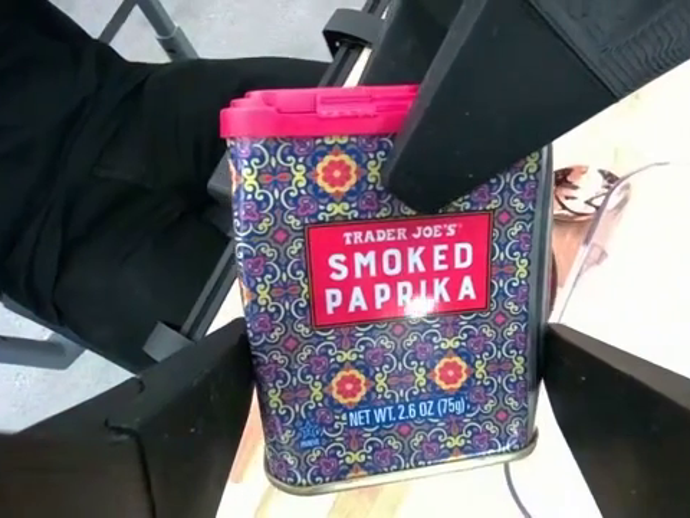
Q: I need to know which is nearer the camera, the spot at pixel (582, 72) or the spot at pixel (166, 111).
A: spot at pixel (582, 72)
Q: From where this photo was taken, how far away is the spot at pixel (339, 271), in mm?
A: 87
Q: Give me the range from the camera to the spot at pixel (2, 360). Give it in mm.
A: 756
Q: camera to the spot at pixel (275, 192) distance pls
Give it in mm.
A: 82
Q: am i right that the spot at pixel (479, 417) is further from camera than the spot at pixel (687, 71)
A: nope
Q: Distance, the spot at pixel (166, 111) to the spot at pixel (582, 72), in mm?
A: 729
